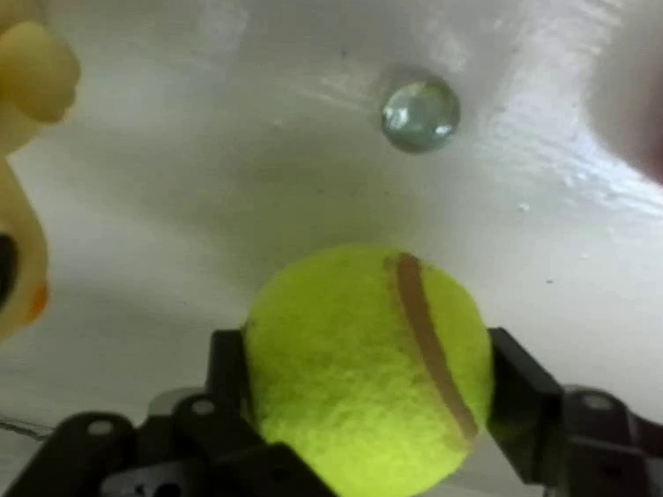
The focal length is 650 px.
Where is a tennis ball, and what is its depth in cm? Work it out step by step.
Pixel: (367, 341)
Edges: (251, 388), (491, 358)
Size in pixels = √((491 - 251)² + (388 - 358)²) = 242 px
Actual size ≈ 5.3 cm
Distance from the camera = focal length × actual size / size in pixels = 650 × 5.3 / 242 = 14.2 cm
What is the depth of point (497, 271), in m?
0.196
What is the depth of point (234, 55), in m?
0.151
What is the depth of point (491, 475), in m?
0.275
